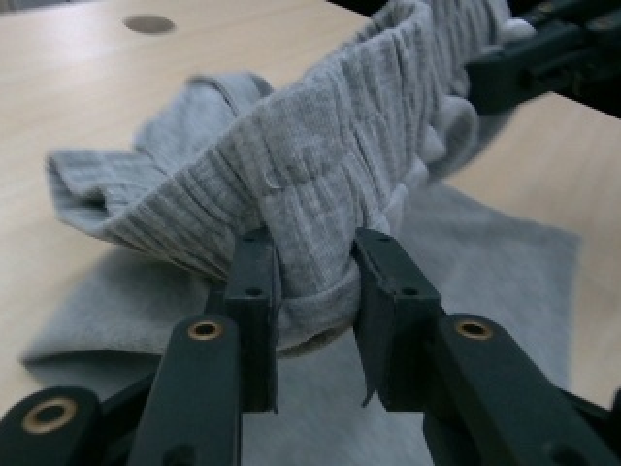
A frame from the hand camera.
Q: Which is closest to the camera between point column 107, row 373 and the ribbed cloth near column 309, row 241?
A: ribbed cloth near column 309, row 241
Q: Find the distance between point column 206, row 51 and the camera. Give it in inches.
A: 15.6
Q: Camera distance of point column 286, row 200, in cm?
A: 10.4
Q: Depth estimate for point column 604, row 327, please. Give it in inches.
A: 9.7
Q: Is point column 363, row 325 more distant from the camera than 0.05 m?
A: Yes.
